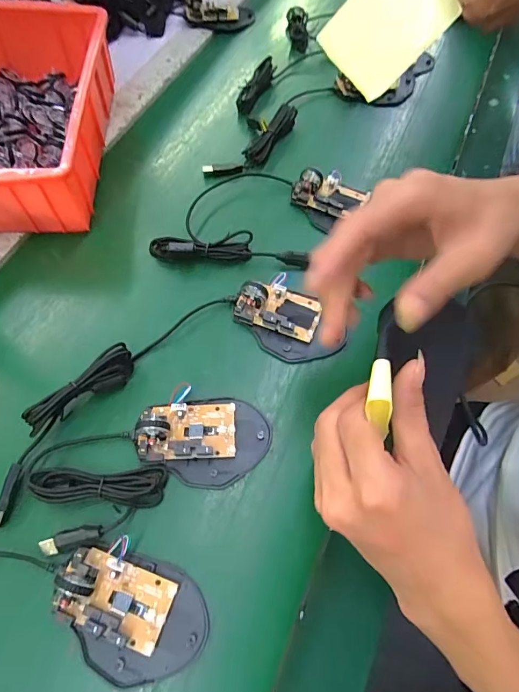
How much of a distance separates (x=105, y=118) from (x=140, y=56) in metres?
0.19

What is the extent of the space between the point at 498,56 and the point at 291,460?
66.6 centimetres

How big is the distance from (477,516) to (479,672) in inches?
8.30

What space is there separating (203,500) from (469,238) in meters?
0.25

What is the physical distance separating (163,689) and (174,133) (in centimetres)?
56.4

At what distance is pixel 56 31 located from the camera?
0.51 meters

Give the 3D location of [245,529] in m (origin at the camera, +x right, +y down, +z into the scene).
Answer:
(-0.011, 0.142, 0.294)

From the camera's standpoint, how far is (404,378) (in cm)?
22.5

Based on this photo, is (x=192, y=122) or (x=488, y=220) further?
(x=192, y=122)

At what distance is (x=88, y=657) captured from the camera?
24.9cm

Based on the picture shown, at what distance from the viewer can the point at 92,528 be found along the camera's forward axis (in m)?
0.28

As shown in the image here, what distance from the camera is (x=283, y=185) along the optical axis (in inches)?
18.41

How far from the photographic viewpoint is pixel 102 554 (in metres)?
0.28

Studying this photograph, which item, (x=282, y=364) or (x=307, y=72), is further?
(x=307, y=72)

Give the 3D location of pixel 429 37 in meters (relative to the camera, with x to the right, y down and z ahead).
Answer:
(0.175, -0.315, 0.432)

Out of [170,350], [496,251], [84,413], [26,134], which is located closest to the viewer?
[496,251]

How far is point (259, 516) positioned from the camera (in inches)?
11.77

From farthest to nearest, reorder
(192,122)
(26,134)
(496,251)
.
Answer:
(192,122) → (26,134) → (496,251)

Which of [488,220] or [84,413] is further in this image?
[84,413]

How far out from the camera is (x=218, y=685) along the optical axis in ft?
0.80

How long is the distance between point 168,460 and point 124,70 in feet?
2.04

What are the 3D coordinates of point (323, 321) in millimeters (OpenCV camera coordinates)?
(38, -13, 242)

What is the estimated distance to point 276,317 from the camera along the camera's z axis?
0.37 metres
